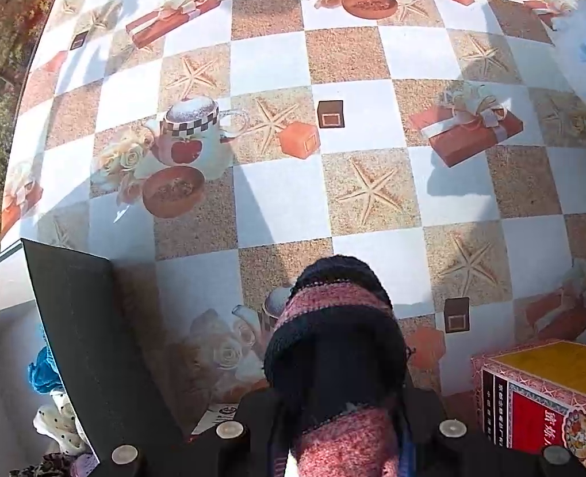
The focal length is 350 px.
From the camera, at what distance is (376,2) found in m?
0.280

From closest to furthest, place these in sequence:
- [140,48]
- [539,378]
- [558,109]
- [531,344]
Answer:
[539,378]
[531,344]
[558,109]
[140,48]

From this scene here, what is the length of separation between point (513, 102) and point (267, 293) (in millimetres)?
266

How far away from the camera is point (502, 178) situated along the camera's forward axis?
243 millimetres

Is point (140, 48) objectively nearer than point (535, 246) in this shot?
No

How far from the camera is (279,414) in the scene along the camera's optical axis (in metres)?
0.088

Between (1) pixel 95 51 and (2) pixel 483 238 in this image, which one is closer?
(2) pixel 483 238

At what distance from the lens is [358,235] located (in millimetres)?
245

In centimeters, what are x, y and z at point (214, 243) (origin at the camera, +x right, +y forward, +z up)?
(-5.7, 25.2, -0.3)

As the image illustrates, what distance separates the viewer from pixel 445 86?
26.0 centimetres

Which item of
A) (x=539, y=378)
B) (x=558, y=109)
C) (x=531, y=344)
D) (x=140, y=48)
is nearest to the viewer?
(x=539, y=378)

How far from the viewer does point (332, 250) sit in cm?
24.5

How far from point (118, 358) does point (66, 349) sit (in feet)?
0.173

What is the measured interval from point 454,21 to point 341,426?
13.88 inches

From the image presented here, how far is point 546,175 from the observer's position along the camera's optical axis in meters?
0.240

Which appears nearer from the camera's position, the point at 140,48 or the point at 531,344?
the point at 531,344

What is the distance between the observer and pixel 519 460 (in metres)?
0.058

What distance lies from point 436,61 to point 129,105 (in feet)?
0.896

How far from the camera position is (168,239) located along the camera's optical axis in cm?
25.6

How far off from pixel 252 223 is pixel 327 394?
0.571 feet

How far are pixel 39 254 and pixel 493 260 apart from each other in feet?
1.007

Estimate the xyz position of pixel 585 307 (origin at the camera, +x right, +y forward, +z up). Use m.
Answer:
(0.245, 0.218, -0.053)

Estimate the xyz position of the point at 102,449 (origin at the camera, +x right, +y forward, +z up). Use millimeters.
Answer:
(-105, 143, -105)
